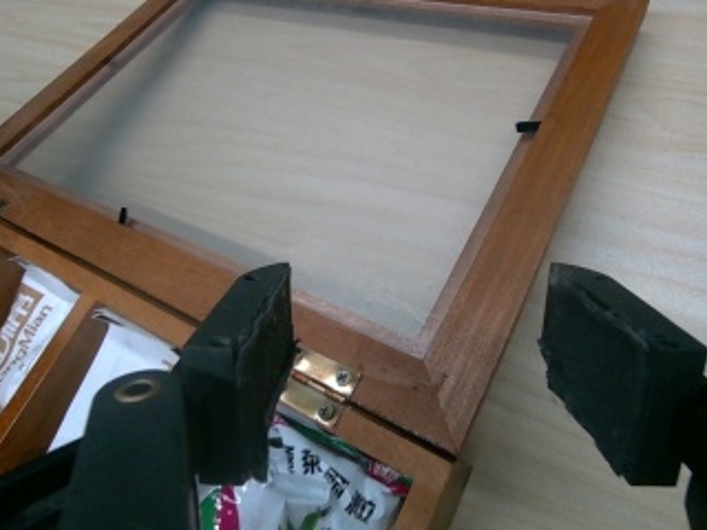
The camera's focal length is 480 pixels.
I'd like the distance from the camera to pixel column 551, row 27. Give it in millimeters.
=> 199 mm
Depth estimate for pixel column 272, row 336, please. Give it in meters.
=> 0.085 m
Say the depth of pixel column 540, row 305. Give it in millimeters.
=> 169 mm
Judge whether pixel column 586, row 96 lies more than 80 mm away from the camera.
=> yes
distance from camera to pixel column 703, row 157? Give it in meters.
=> 0.170 m
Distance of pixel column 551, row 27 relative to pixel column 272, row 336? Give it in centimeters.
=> 18.9 cm
